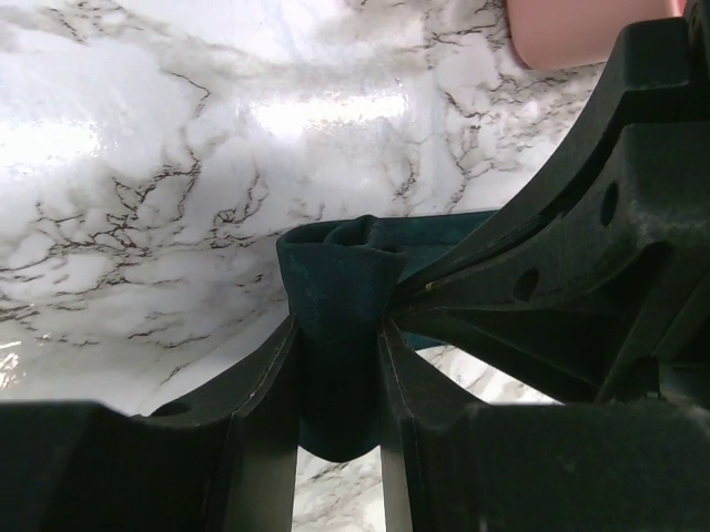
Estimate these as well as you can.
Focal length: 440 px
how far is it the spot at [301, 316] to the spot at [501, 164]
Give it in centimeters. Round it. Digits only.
17
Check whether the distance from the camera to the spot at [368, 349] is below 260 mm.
Yes
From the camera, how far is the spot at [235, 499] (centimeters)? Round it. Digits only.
7
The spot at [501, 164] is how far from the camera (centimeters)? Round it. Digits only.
25
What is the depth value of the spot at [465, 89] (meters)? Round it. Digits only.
0.22
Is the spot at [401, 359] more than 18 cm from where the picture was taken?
No
